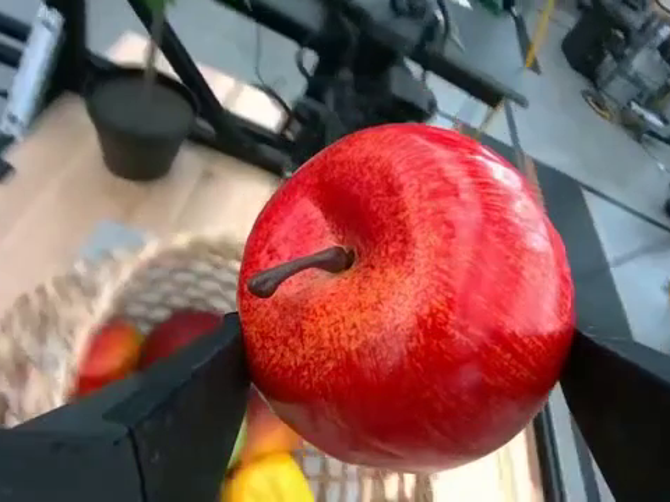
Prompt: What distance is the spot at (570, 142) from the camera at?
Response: 3245 mm

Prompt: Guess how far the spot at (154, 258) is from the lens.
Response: 265 mm

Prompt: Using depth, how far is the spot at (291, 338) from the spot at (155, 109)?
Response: 521 mm

